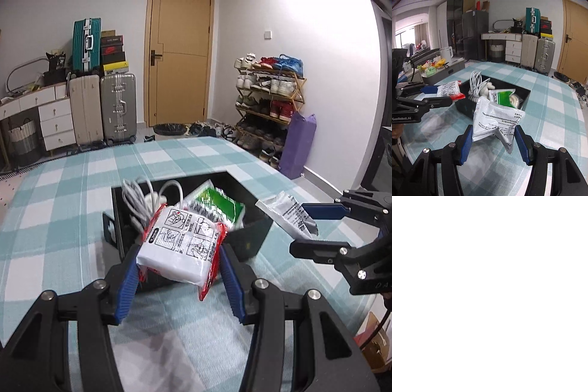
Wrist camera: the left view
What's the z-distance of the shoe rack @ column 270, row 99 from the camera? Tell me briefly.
Depth: 143.8cm.
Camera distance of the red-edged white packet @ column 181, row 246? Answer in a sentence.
I'd estimate 11.2cm.
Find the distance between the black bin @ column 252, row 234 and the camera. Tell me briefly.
20.6cm or so.
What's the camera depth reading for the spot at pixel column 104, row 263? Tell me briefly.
Roughly 20.5cm from the viewpoint.
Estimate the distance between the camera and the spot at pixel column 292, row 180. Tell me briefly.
Maybe 142.6cm.
